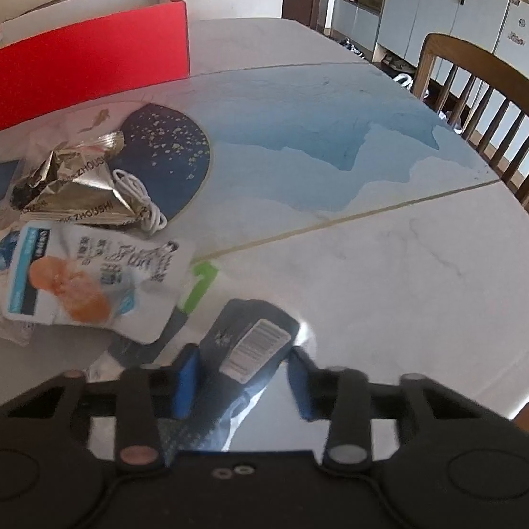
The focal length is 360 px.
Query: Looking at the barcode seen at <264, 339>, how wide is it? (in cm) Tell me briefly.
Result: Edge to edge, the barcode seen at <264, 339> spans 1.4 cm.
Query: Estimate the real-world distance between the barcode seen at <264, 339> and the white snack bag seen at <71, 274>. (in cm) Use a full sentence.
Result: The barcode seen at <264, 339> and the white snack bag seen at <71, 274> sit about 11.9 cm from each other.
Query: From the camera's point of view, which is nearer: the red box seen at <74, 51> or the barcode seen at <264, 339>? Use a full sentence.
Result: For the red box seen at <74, 51> versus the barcode seen at <264, 339>, closer to the camera is the barcode.
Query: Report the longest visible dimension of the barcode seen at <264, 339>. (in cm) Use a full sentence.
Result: Along its longest axis, the barcode seen at <264, 339> measures 2.9 cm.
